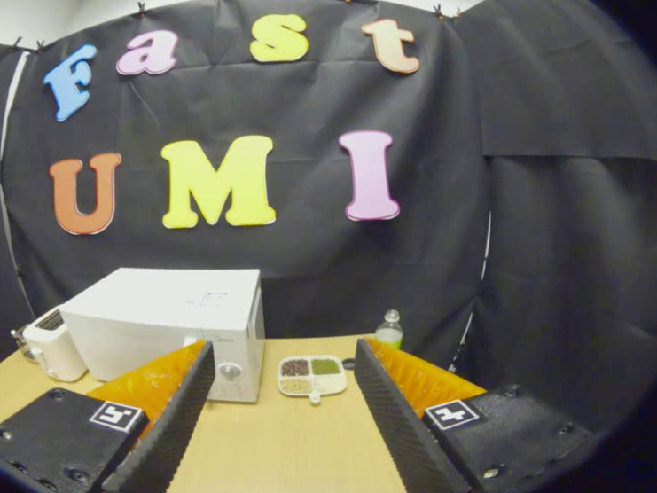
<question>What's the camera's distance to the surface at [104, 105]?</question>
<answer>~58.2 cm</answer>
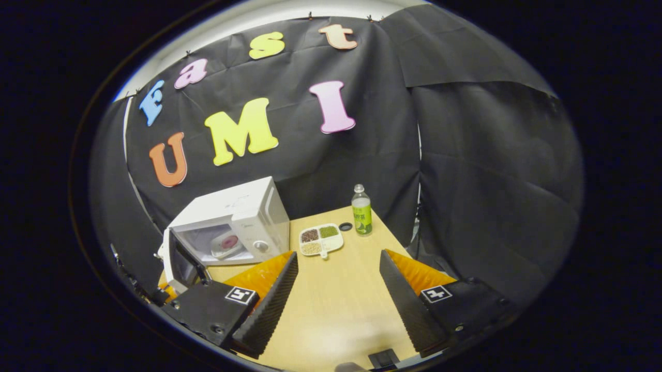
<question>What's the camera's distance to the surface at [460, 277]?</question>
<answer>~64.2 cm</answer>
